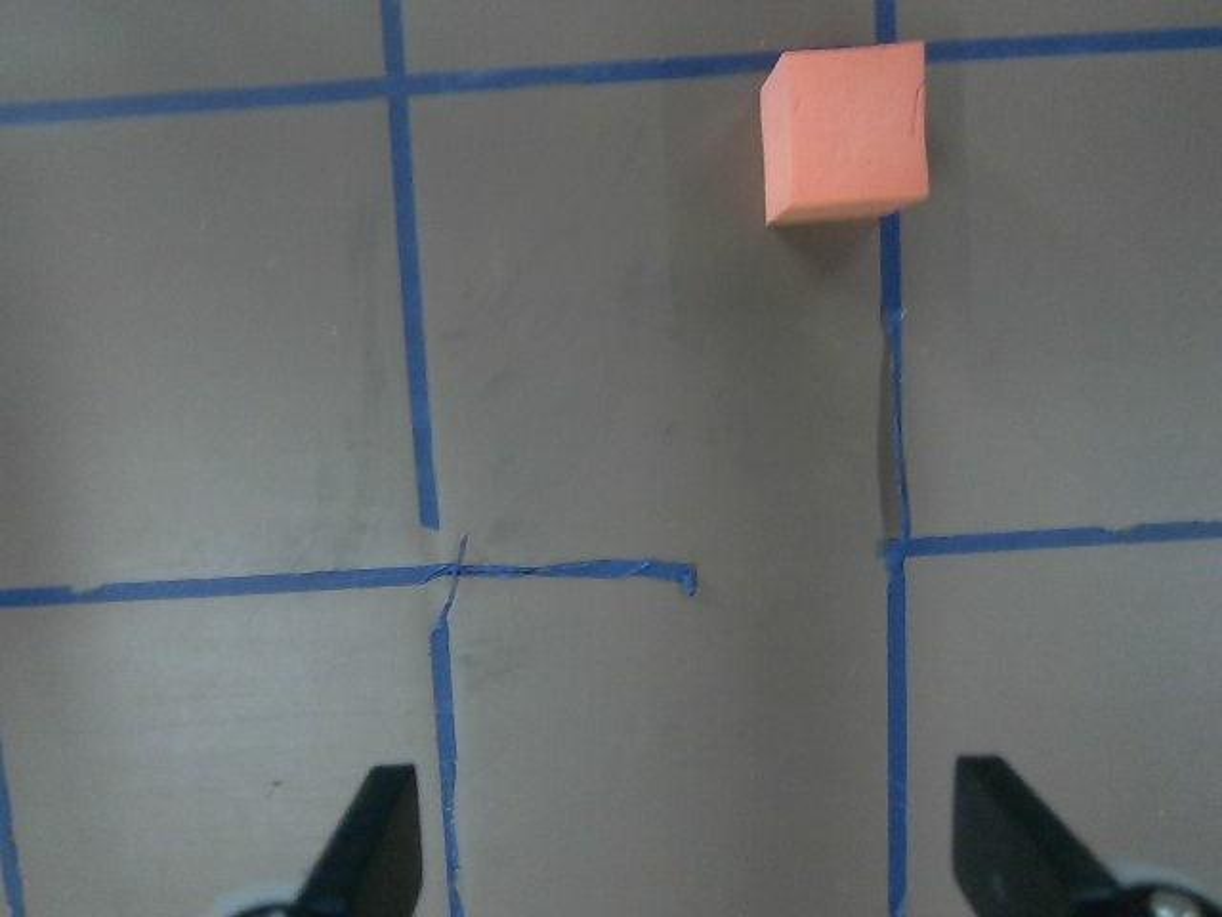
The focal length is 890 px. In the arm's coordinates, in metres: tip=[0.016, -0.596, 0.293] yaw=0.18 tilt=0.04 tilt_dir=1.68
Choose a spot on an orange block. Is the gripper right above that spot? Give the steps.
Orange block: at (842, 113)
Going straight down, the gripper lands at: (642, 538)
Offset right in the image ≈ 0.086 m
Offset up in the image ≈ 0.189 m
Image right, in the arm's axes = (cos(yaw), sin(yaw)) = (cos(0.18), sin(0.18)) = (0.984, 0.179)
Image up, in the arm's axes = (-sin(yaw), cos(yaw)) = (-0.179, 0.984)
Move = offset right · image right + offset up · image up = 0.086 · (0.984, 0.179) + 0.189 · (-0.179, 0.984) = (0.051, 0.201) m
Target = tip + move = (0.016, -0.596) + (0.051, 0.201) = (0.067, -0.395) m
Length of the move = √(0.051² + 0.201²) = 0.207 m
Lined up (within 0.02 m)? 0.207 ≥ 0.02, so no
